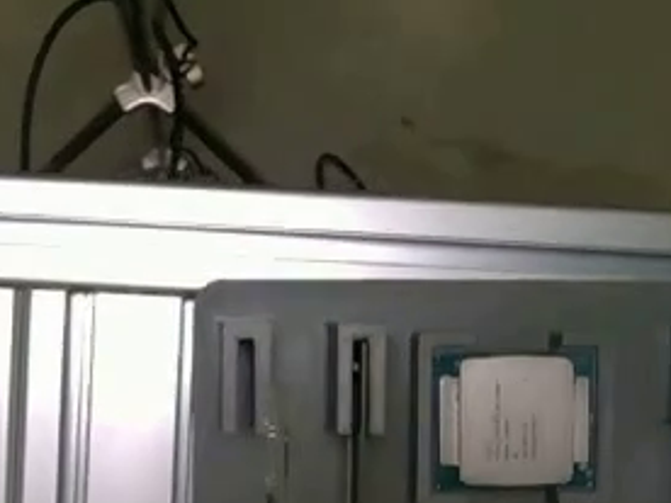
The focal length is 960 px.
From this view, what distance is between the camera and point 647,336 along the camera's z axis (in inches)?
13.32

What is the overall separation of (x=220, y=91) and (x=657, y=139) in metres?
0.550

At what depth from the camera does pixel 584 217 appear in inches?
13.71

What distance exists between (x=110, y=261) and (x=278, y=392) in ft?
0.238

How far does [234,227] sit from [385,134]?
91.8 centimetres

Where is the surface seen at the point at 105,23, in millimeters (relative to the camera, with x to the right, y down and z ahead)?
(-282, -277, 1190)

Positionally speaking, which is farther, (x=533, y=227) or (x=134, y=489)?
(x=533, y=227)

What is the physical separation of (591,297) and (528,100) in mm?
965

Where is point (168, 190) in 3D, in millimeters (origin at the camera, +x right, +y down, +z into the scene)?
(-57, -21, 328)

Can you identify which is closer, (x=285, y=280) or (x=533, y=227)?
(x=285, y=280)

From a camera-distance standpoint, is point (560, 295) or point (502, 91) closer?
point (560, 295)

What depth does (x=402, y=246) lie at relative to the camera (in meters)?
0.343

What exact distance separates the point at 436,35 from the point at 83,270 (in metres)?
1.000

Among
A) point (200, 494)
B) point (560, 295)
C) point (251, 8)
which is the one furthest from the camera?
point (251, 8)

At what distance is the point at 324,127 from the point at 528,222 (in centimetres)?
89.3

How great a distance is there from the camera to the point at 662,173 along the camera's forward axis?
128.2 cm

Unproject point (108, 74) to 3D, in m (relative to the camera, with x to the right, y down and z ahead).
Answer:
(-0.278, -0.215, 1.181)

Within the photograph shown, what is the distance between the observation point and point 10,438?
314mm

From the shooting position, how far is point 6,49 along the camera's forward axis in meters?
1.175

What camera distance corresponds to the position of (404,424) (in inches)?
12.71

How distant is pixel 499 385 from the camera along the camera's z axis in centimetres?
31.6

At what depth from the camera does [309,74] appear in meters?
1.229

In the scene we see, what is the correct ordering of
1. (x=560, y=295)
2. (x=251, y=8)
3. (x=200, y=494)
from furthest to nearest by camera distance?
(x=251, y=8) > (x=560, y=295) > (x=200, y=494)
